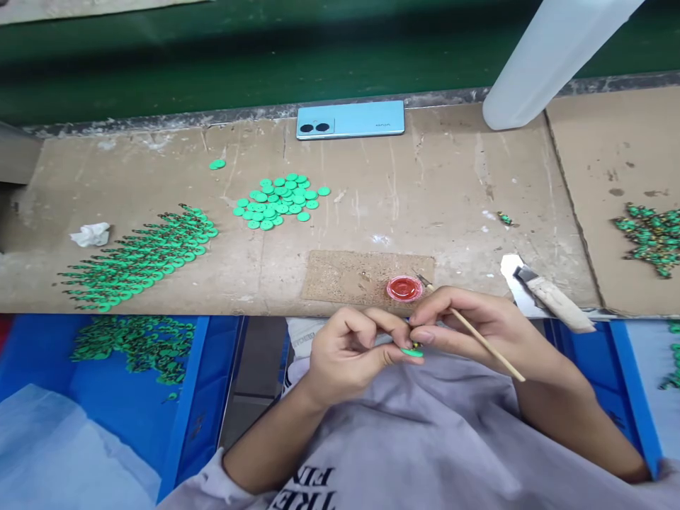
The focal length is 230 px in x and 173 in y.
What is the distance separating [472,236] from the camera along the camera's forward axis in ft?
0.923

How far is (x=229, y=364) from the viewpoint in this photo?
502 millimetres

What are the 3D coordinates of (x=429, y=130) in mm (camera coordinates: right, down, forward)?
(131, -242, 324)

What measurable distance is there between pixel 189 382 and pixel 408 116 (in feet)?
2.200

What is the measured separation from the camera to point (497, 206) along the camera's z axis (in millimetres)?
285

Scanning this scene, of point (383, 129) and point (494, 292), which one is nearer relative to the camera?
point (494, 292)

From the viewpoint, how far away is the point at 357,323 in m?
0.174

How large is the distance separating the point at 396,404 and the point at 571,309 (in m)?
0.260

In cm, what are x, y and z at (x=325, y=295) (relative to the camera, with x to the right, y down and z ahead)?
(-1.8, 6.9, 28.7)

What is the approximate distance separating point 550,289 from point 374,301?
7.87 inches

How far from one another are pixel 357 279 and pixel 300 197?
6.84 inches

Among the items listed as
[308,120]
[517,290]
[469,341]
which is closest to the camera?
[469,341]

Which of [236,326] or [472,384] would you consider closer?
[472,384]

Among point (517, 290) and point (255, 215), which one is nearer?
point (517, 290)

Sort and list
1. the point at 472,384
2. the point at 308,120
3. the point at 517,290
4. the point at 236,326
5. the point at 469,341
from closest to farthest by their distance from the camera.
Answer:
1. the point at 469,341
2. the point at 517,290
3. the point at 472,384
4. the point at 308,120
5. the point at 236,326

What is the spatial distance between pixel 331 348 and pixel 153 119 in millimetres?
552

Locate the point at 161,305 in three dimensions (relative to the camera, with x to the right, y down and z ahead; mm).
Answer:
(-246, 93, 322)

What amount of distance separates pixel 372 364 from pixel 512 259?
9.31 inches

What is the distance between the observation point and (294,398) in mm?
218

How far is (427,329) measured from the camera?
6.50 inches

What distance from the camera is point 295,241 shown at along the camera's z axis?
0.315 m

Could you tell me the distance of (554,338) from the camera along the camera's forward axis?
1.455 ft

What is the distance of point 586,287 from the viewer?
0.252 metres
